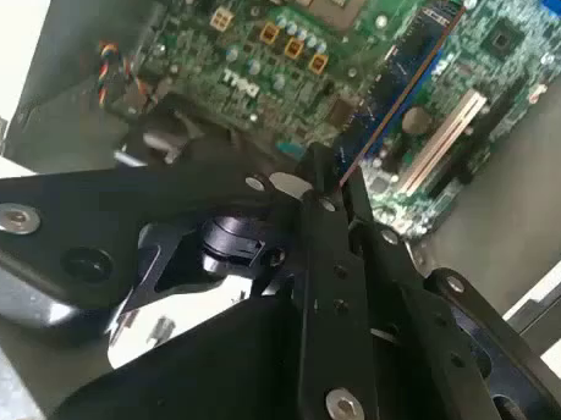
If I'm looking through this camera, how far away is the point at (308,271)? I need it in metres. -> ~0.087 metres
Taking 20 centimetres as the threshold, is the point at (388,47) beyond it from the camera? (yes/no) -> Yes
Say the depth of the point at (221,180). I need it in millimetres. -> ~109 millimetres
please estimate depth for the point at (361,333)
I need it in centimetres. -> ~7.8 centimetres
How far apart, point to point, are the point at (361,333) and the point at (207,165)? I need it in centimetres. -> ~5.4 centimetres
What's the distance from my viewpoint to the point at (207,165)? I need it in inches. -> ~4.4 inches
